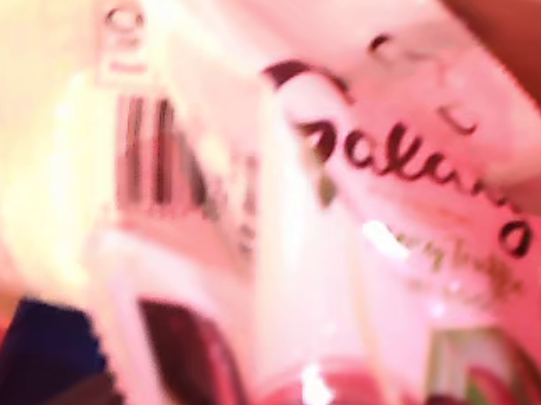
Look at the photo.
Which sits closer to the camera, the spot at pixel (27,269) or the spot at pixel (514,15), in this frame? Reply in plain English.
In the depth comparison of the spot at pixel (27,269) and the spot at pixel (514,15), the closer one is the spot at pixel (514,15).
Which sits closer to the camera, the spot at pixel (74,368) or the spot at pixel (150,12), in this frame? Reply in plain English.
In the depth comparison of the spot at pixel (74,368) and the spot at pixel (150,12), the closer one is the spot at pixel (150,12).
Which sits closer to the camera, the spot at pixel (59,368) or the spot at pixel (26,69), in this frame? Reply in plain English.
In the depth comparison of the spot at pixel (59,368) and the spot at pixel (26,69), the closer one is the spot at pixel (26,69).
